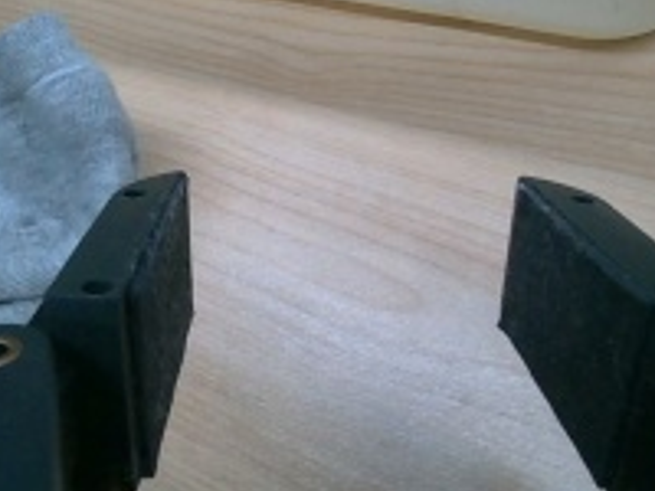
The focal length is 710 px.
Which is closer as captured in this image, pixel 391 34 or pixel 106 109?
pixel 106 109

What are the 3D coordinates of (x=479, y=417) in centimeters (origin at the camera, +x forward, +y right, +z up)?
(12.9, 2.7, -3.0)

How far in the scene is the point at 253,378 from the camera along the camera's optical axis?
14.0 centimetres

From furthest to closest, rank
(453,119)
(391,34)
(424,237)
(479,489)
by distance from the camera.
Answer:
(391,34) > (453,119) > (424,237) > (479,489)

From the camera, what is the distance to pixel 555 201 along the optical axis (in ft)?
0.31

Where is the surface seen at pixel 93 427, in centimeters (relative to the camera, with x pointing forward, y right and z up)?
(7.3, -2.4, -1.9)

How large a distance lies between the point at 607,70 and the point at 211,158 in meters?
0.10

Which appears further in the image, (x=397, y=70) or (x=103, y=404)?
(x=397, y=70)

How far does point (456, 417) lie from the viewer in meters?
0.13

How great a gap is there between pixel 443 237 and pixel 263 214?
0.04 meters

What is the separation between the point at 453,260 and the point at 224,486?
64 millimetres

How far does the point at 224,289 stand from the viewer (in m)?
0.15

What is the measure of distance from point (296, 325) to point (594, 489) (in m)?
0.06

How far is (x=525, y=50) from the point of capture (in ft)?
0.61

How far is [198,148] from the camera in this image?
181 millimetres

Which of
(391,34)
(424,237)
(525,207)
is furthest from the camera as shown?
(391,34)

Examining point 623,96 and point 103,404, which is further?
point 623,96

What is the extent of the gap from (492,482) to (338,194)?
2.81 inches

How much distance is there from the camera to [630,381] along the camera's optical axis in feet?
0.25

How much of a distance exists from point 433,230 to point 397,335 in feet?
0.09

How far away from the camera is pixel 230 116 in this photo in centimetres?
18.7

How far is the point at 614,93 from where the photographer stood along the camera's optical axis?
173mm

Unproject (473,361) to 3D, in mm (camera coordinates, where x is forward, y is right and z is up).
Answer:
(136, 27, -22)
